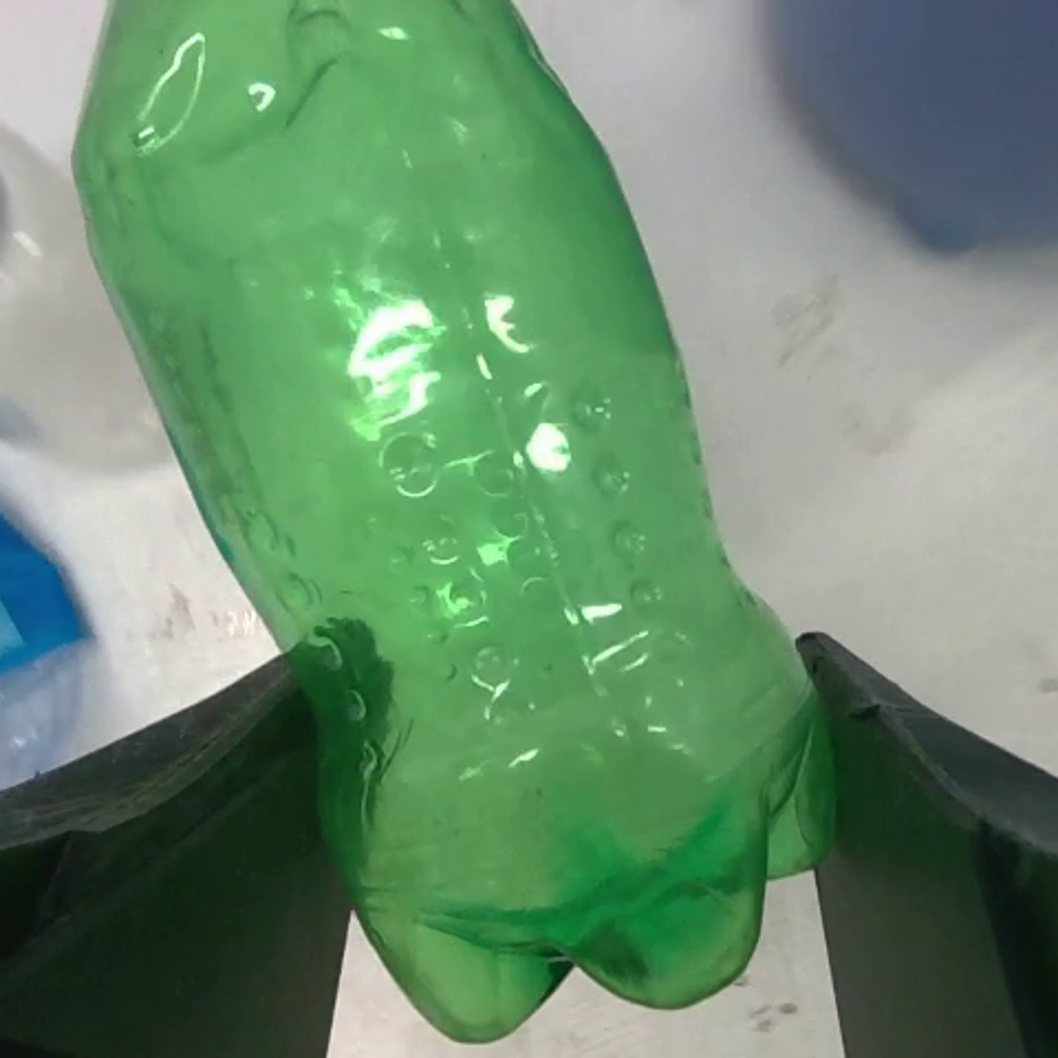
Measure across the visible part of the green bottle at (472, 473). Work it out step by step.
Physical size: about 5.3 cm
Edge pixels: (234, 569), (686, 388)
Size in pixels = sqrt((686 - 234)^2 + (569 - 388)^2) = 487 px
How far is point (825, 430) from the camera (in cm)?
34.7
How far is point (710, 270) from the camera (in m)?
0.349
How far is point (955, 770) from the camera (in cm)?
8.9
